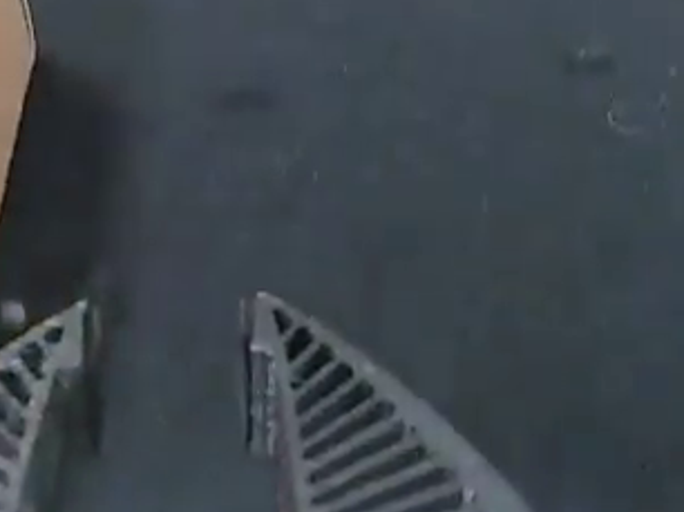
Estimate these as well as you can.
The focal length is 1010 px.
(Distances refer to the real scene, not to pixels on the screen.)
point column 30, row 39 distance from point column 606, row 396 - 16.5 cm
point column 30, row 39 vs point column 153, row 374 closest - Point column 153, row 374
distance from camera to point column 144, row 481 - 20.7 cm
